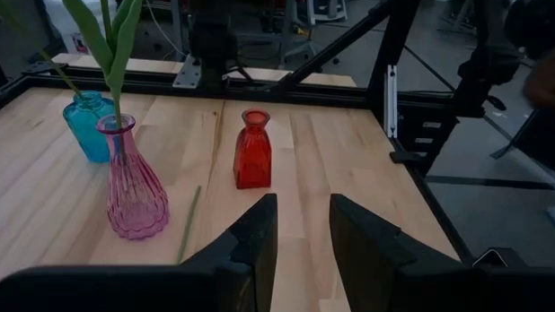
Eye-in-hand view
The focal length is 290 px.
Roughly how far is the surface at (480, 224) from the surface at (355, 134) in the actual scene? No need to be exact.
59 inches

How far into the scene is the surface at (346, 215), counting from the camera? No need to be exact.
3 inches

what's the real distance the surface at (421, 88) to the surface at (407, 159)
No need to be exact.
113 inches

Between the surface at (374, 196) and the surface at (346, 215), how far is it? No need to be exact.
15 inches

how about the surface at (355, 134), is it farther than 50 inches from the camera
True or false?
false

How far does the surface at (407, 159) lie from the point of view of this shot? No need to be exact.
20 inches

